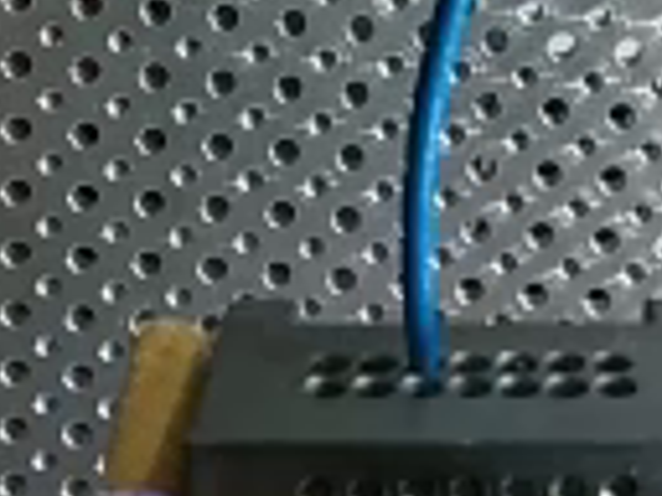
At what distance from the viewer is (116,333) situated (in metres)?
0.496

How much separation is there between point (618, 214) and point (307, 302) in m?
0.101

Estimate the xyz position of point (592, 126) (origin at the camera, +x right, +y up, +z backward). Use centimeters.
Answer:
(7.8, 3.6, -46.1)

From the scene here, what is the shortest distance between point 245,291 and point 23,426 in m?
0.087

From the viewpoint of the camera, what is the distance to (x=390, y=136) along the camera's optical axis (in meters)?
0.467

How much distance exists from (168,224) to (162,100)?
0.039 meters

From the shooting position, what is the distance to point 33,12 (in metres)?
0.459

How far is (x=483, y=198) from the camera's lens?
0.471 m

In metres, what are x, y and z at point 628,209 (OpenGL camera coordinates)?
(0.091, 0.012, -0.470)

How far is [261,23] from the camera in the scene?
1.496 ft

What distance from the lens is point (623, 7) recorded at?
44.7 centimetres

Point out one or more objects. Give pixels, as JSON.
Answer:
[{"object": "black connector", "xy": [468, 421]}]

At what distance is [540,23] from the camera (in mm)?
451

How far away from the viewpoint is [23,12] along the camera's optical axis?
459mm
